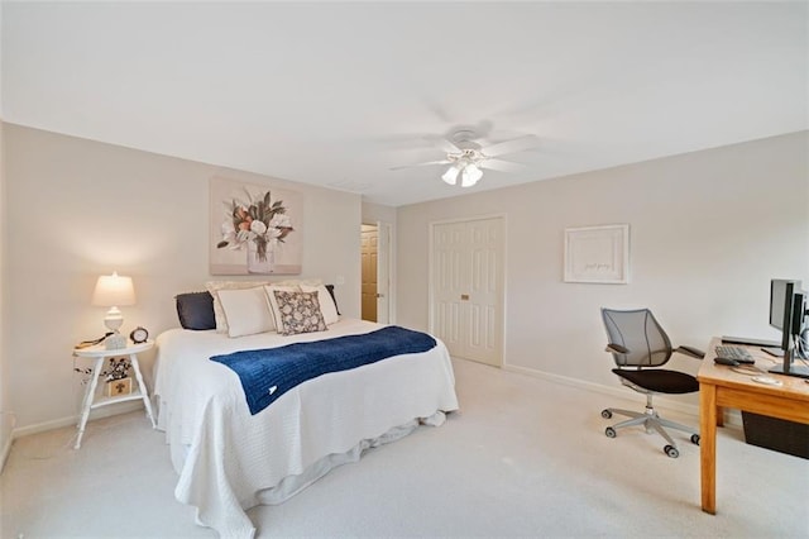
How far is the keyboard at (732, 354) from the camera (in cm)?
217.6
